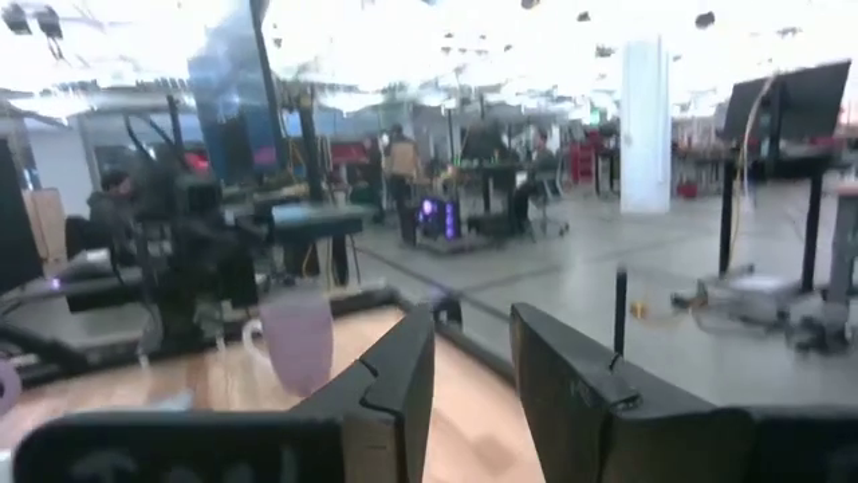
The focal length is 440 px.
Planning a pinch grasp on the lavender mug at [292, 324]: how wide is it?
About 11.5 centimetres.

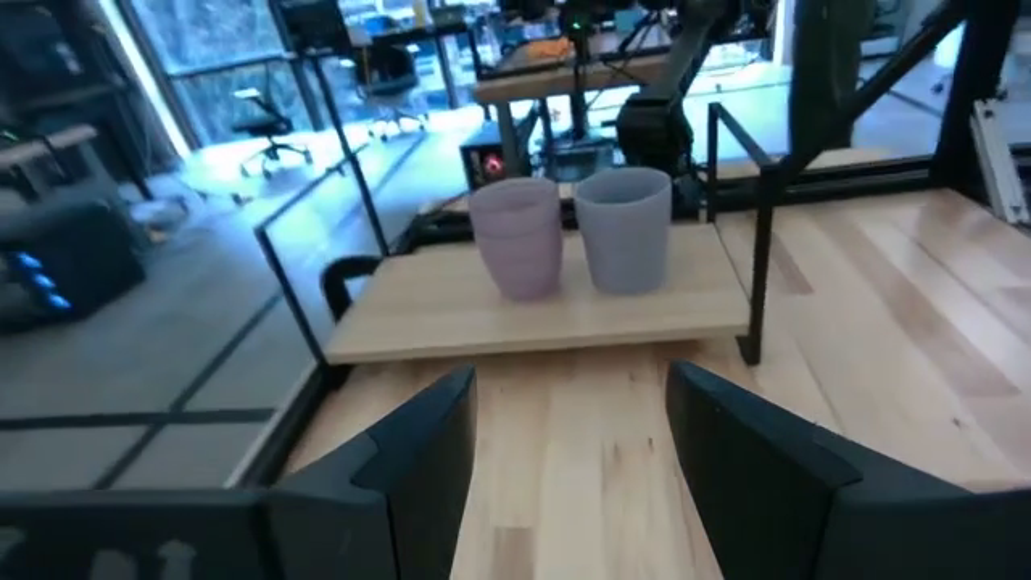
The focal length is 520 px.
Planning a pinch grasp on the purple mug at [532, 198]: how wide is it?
About 7.9 centimetres.

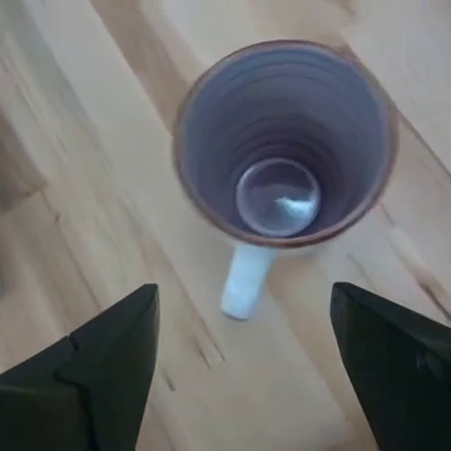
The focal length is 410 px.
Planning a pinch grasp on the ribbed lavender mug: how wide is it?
About 8.4 centimetres.

